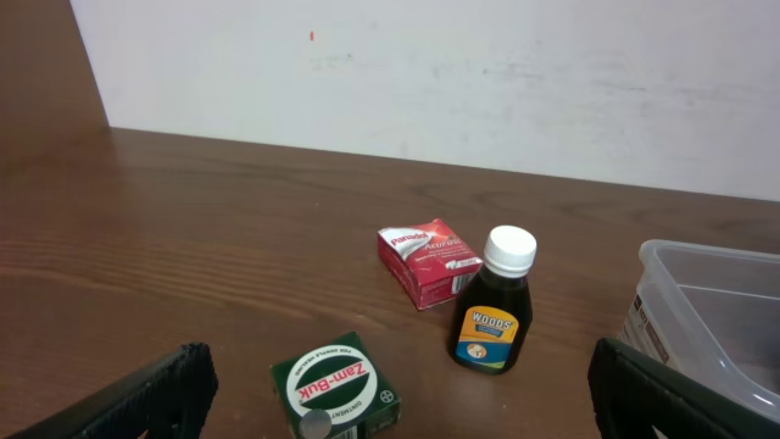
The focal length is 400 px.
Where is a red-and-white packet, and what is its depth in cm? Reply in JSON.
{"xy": [432, 261], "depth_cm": 34.3}
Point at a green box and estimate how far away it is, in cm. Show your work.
Location: (332, 382)
Endpoints: (287, 415), (381, 375)
Size in pixels = √((381 − 287)² + (415 − 375)²) = 102 px
Real size ≈ 6.0 cm
Distance from the camera = focal length × real size / size in pixels = 400 × 6.0 / 102 = 23.5 cm
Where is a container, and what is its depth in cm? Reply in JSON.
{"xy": [716, 293], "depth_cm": 28.7}
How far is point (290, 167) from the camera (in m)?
0.57
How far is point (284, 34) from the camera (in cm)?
54.1
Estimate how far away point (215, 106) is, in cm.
61.2
